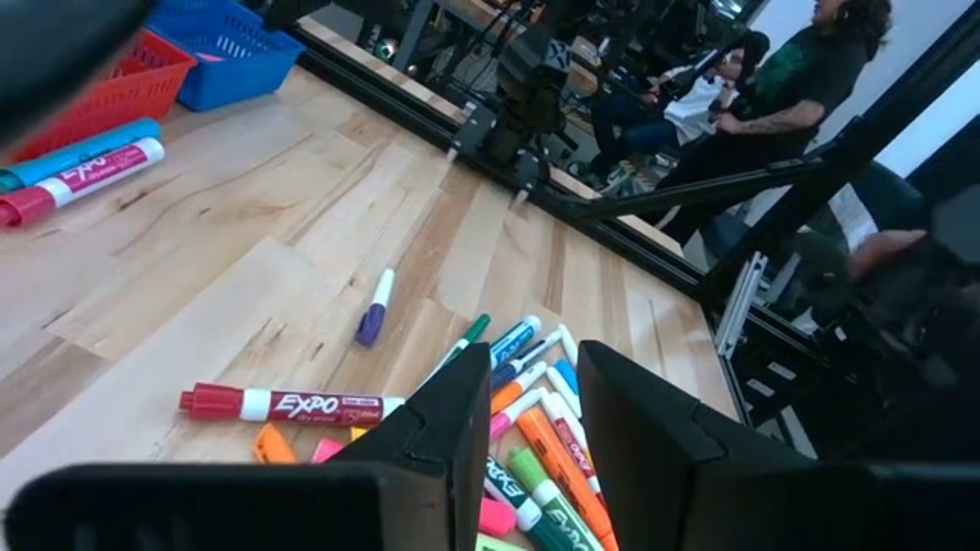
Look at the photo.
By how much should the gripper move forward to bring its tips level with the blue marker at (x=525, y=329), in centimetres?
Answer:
29.5 cm
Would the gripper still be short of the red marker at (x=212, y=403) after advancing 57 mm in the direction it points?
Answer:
yes
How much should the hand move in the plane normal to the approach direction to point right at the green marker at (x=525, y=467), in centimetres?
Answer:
1.1 cm right / 17.3 cm down
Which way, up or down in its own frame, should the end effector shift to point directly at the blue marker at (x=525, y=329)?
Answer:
down
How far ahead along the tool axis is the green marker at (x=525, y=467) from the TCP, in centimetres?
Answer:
16.9 cm
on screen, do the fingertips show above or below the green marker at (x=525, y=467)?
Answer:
above
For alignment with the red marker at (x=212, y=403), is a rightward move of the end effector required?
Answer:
no
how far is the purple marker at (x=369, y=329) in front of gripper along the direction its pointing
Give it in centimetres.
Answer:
22.1 cm
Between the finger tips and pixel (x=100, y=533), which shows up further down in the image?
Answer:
pixel (x=100, y=533)
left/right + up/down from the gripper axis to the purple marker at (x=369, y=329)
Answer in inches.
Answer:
3.9 in left / 3.8 in down
